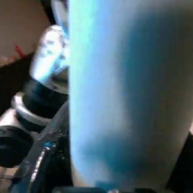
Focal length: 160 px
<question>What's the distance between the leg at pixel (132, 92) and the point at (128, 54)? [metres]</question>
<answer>0.011 m.</answer>
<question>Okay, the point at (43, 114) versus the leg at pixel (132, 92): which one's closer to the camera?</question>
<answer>The leg at pixel (132, 92).</answer>
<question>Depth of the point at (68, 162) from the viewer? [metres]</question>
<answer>0.070 m.</answer>
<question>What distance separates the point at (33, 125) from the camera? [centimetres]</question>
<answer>21.6 cm.</answer>
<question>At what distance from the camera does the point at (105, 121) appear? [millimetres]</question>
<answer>51 mm.</answer>
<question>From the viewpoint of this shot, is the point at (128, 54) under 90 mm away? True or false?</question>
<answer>True.</answer>
